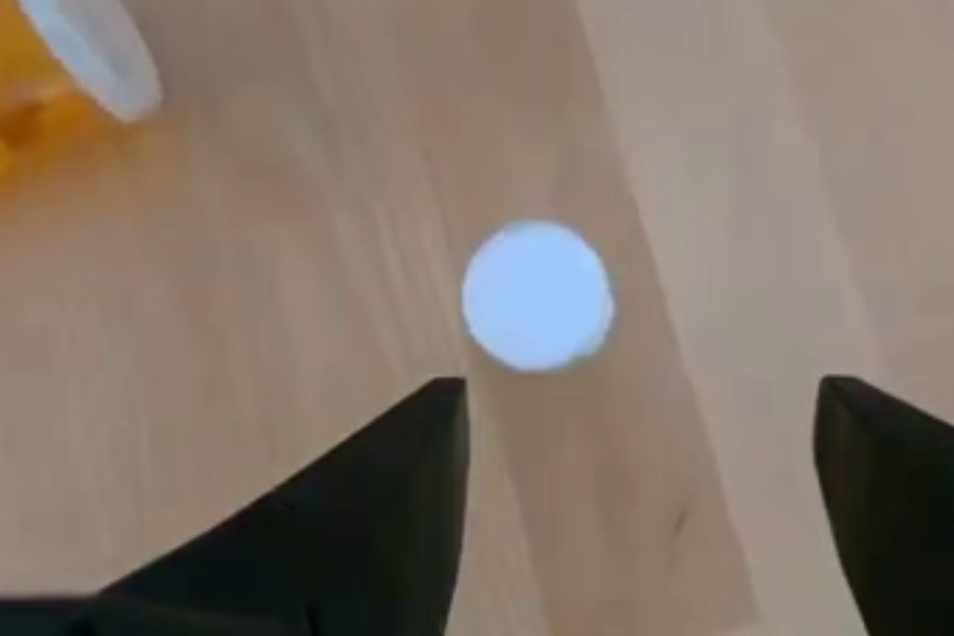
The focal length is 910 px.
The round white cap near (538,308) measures 2.5 cm across.
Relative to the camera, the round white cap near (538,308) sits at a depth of 16.0 cm.
